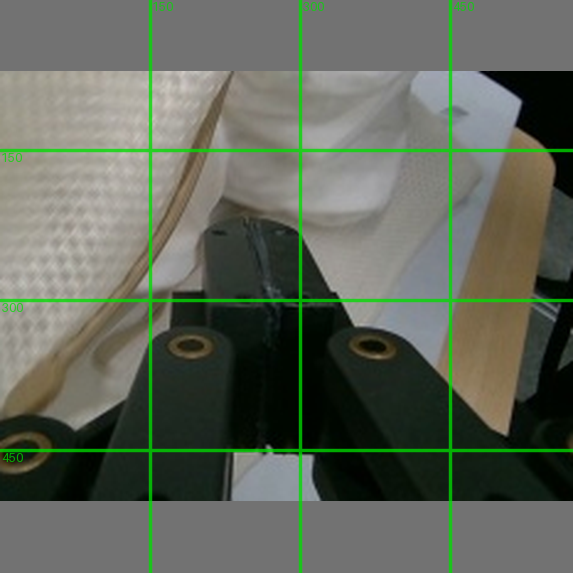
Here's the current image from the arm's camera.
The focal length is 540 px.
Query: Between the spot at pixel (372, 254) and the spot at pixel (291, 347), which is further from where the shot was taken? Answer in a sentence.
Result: The spot at pixel (372, 254) is the farther one.
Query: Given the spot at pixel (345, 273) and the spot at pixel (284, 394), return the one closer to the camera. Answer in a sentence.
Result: The spot at pixel (284, 394) is closer.
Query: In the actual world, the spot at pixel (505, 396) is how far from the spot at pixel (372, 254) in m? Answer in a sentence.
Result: My estimate is 0.104 m.
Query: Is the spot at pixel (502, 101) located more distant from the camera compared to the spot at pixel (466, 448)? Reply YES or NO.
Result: YES.
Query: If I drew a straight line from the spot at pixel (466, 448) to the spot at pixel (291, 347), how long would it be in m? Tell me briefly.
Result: Roughly 0.031 m in a straight line.
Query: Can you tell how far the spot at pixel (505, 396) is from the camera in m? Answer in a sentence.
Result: The depth is 0.309 m.
